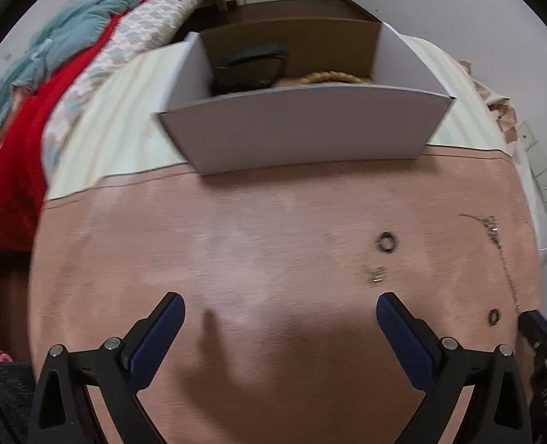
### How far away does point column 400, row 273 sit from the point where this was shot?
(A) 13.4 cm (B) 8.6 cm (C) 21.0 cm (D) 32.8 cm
A

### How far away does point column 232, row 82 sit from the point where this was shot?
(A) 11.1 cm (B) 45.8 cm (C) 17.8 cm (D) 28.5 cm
C

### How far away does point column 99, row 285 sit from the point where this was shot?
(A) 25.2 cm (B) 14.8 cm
B

